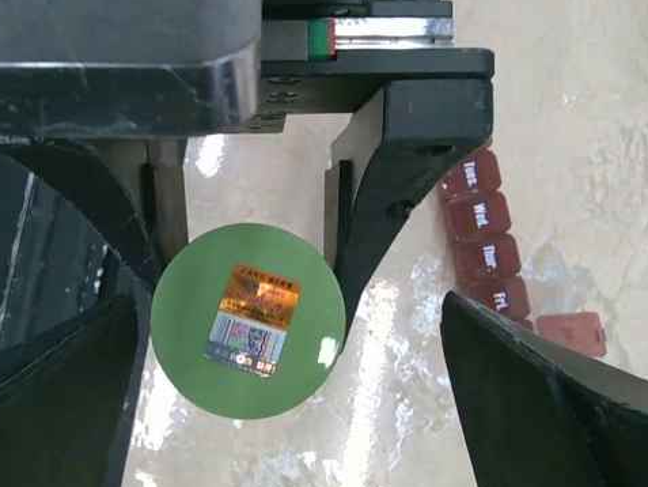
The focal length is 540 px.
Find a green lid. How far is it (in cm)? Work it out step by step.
Location: (247, 355)
Edges: (247, 223), (247, 418)
Span in the image = 418 - 223 = 195 px
Actual span ≈ 5.0 cm
Depth = focal length × actual span / span in the image = 540 × 5.0 / 195 = 13.8 cm
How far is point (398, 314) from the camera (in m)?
0.37
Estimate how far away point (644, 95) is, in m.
0.38
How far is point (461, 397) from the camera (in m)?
0.13
